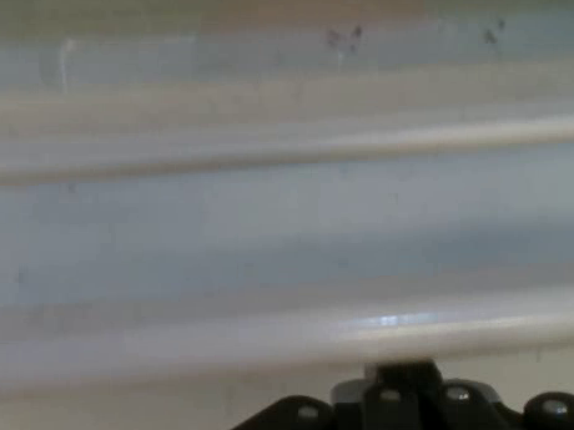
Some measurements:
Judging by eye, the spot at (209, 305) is 16 cm from the camera.
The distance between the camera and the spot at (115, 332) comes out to 16 cm.
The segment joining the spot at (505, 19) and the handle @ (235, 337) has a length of 28 cm.
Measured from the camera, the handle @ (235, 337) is 16 cm away.
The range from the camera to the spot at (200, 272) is 30 cm.
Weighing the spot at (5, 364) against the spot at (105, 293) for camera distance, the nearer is the spot at (5, 364).
